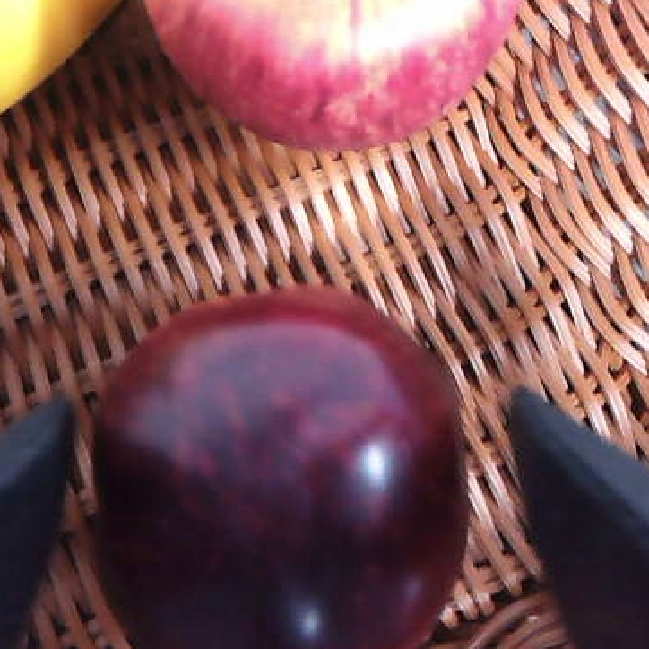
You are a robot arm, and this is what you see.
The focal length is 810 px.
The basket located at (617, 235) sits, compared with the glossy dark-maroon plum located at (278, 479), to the right in the photo.
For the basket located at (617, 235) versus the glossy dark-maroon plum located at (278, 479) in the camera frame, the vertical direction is up.
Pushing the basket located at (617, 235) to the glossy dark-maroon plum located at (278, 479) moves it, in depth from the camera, closer
